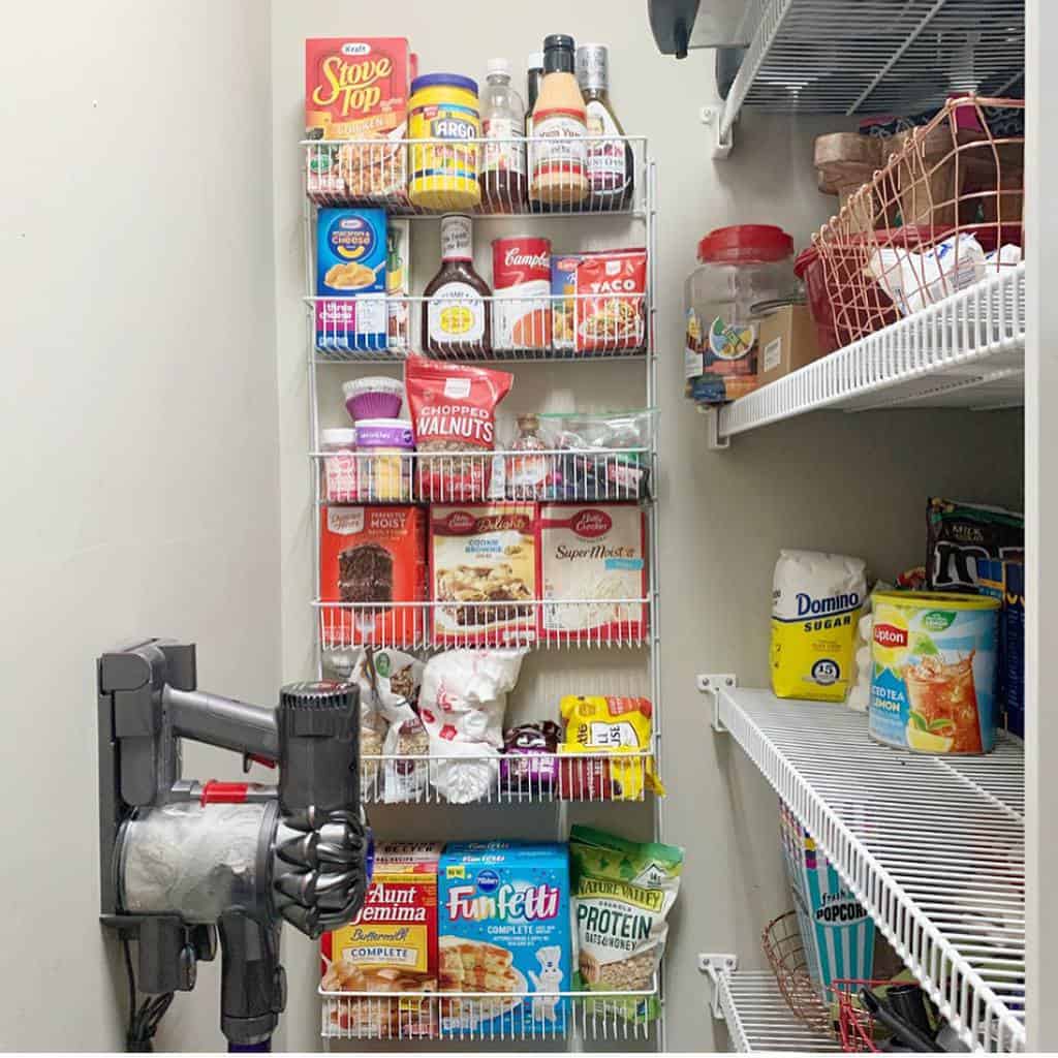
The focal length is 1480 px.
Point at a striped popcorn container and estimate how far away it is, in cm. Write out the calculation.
Position in the image: (826, 911)
Endpoints: (781, 801), (848, 976)
Apparent size = √((848 - 781)² + (976 - 801)²) = 187 px
Real size ≈ 20.1 cm
Depth = focal length · real size / apparent size = 1480 · 20.1 / 187 = 159.1 cm
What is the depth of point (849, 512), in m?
1.758
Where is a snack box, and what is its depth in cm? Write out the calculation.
Position in the image: (503, 936)
Endpoints: (501, 841), (510, 1033)
Apparent size = √((510 - 501)² + (1033 - 841)²) = 192 px
Real size ≈ 21.8 cm
Depth = focal length · real size / apparent size = 1480 · 21.8 / 192 = 168.0 cm
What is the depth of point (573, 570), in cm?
173.1
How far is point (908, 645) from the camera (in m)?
1.359
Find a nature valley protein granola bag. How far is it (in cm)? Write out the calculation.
Position in the image: (622, 914)
Endpoints: (618, 838), (626, 1018)
Apparent size = √((626 - 618)² + (1018 - 838)²) = 180 px
Real size ≈ 20.7 cm
Depth = focal length · real size / apparent size = 1480 · 20.7 / 180 = 170.2 cm
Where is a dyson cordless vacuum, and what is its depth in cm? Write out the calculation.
Position in the image: (225, 830)
Endpoints: (190, 646), (248, 1049)
Apparent size = √((248 - 190)² + (1049 - 646)²) = 407 px
Real size ≈ 34.4 cm
Depth = focal length · real size / apparent size = 1480 · 34.4 / 407 = 125.1 cm
